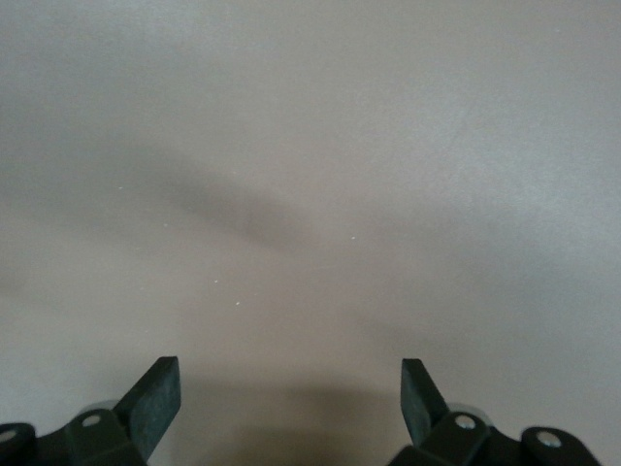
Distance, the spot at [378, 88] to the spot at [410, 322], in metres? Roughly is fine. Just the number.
0.19
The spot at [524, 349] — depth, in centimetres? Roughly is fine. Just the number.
32
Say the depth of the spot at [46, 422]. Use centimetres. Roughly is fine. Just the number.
35
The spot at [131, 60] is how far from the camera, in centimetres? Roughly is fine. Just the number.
26
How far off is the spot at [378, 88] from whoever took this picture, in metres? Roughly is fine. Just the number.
0.26
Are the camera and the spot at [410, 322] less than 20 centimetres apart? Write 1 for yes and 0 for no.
0
